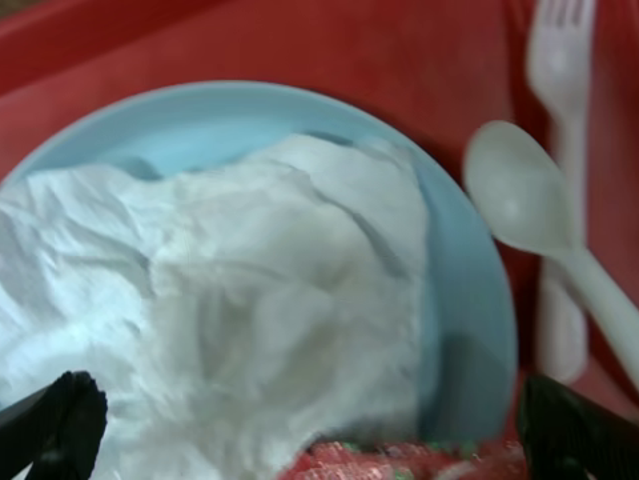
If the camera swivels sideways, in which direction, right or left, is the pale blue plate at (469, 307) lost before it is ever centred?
left
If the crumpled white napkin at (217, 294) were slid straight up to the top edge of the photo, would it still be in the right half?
no
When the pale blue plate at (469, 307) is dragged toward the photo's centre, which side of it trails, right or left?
right
